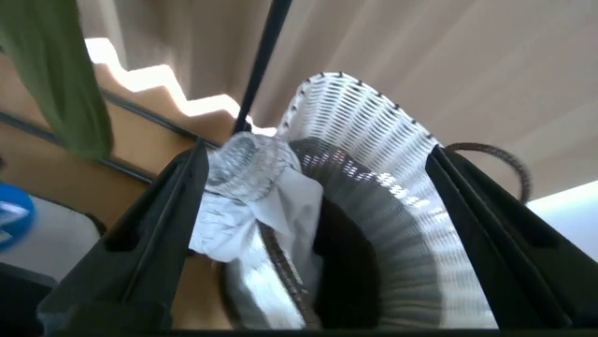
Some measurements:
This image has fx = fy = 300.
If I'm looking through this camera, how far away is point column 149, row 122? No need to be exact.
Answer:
Around 31 in.
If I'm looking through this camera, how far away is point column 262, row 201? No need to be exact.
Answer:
Around 10 in.
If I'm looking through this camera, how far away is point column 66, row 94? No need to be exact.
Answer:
Around 14 in.
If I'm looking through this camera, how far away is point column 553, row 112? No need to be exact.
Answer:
Around 24 in.
